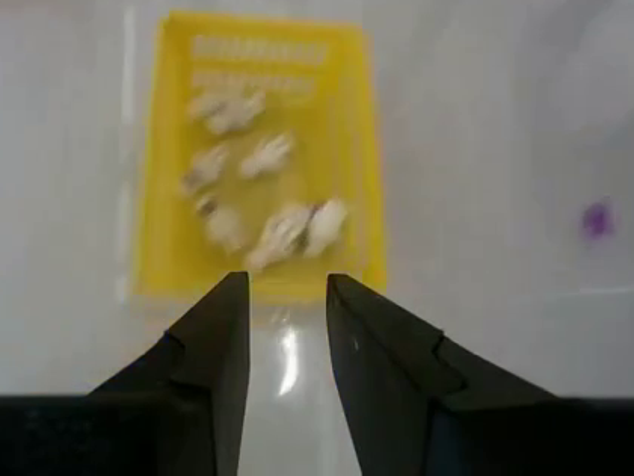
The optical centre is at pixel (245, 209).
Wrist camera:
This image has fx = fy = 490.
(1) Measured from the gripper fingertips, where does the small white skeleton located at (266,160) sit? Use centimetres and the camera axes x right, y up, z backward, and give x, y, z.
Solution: 0.2, 4.6, -17.1
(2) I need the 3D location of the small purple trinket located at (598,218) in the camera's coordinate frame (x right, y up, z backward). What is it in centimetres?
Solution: 22.1, -0.6, -30.4
